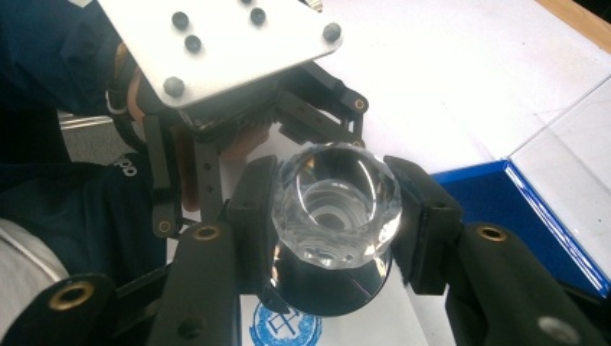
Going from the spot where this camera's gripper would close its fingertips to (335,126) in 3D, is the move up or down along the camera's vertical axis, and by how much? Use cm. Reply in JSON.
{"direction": "up", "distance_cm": 3.0}

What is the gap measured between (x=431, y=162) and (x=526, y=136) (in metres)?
0.101

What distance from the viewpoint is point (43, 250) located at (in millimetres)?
228

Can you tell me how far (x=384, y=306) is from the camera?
196 mm

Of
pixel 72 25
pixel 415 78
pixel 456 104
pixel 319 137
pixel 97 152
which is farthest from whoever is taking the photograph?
pixel 97 152

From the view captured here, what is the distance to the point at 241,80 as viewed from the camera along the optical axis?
9.3cm

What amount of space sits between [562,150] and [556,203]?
2.49 inches

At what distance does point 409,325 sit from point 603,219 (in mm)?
175

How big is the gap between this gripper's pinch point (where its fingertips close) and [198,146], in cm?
6.6

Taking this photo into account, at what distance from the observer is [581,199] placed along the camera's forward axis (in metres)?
0.244

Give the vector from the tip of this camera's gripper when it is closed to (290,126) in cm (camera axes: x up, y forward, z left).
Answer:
(3.0, 4.7, 1.6)

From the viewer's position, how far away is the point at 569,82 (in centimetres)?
33.1

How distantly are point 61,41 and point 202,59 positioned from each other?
20.0 cm

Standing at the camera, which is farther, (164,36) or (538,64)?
(538,64)

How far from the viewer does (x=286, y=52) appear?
96 millimetres

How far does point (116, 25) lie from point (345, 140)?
107 mm

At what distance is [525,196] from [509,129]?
90 mm

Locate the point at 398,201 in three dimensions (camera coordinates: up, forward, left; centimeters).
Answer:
(-0.8, 8.5, -2.5)

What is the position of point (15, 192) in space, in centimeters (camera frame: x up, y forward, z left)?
(-1.6, 25.7, 24.0)

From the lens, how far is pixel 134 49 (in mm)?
86

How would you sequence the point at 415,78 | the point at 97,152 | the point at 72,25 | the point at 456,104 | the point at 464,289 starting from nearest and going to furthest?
the point at 464,289 < the point at 72,25 < the point at 456,104 < the point at 415,78 < the point at 97,152

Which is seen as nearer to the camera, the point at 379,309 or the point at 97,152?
the point at 379,309

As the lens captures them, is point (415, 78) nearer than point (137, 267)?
No

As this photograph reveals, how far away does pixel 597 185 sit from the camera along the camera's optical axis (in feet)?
0.829

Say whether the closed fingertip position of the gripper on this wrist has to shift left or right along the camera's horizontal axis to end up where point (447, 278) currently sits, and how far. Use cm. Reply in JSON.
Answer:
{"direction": "right", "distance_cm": 2.6}

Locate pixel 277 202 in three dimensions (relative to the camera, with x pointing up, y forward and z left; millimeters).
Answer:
(-8, 85, 7)

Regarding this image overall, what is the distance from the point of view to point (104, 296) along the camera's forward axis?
0.055m
